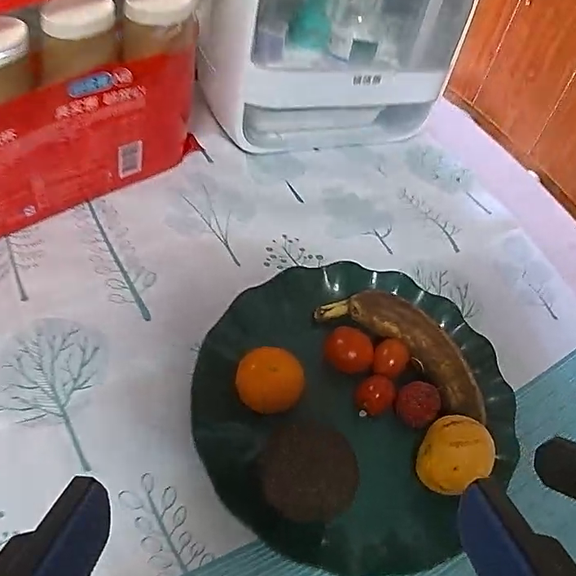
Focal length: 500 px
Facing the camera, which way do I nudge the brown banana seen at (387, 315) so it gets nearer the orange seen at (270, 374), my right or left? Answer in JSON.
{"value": "right"}

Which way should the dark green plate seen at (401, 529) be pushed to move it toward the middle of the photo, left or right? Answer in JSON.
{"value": "left"}

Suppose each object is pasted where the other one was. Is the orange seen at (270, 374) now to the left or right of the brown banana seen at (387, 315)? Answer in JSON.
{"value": "right"}

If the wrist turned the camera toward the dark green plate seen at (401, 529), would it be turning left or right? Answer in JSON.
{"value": "right"}

